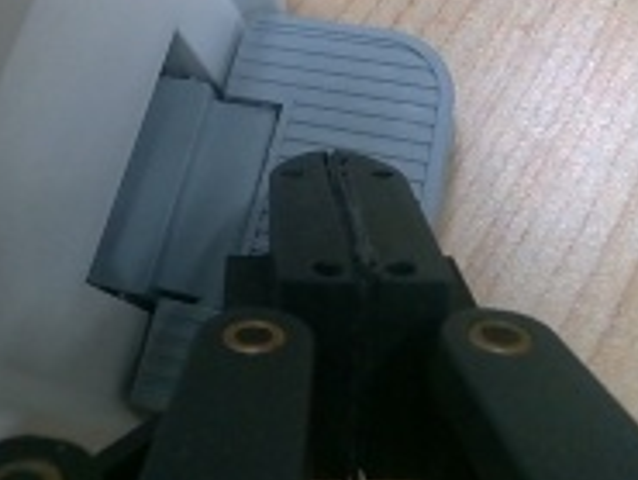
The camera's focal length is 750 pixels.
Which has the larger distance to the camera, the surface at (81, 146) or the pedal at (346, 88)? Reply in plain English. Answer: Of the surface at (81, 146) and the pedal at (346, 88), the camera is farther from the pedal at (346, 88).
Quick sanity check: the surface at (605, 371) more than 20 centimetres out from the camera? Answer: nope
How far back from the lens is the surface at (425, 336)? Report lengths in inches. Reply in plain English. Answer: Relative to the camera, the surface at (425, 336) sits at a depth of 3.1 inches.
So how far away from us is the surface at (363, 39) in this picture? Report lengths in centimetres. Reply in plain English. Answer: The distance from the camera to the surface at (363, 39) is 12.4 centimetres.
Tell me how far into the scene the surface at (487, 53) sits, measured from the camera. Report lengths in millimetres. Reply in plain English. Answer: From where the picture was taken, the surface at (487, 53) is about 133 millimetres away.
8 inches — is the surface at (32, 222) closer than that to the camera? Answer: yep
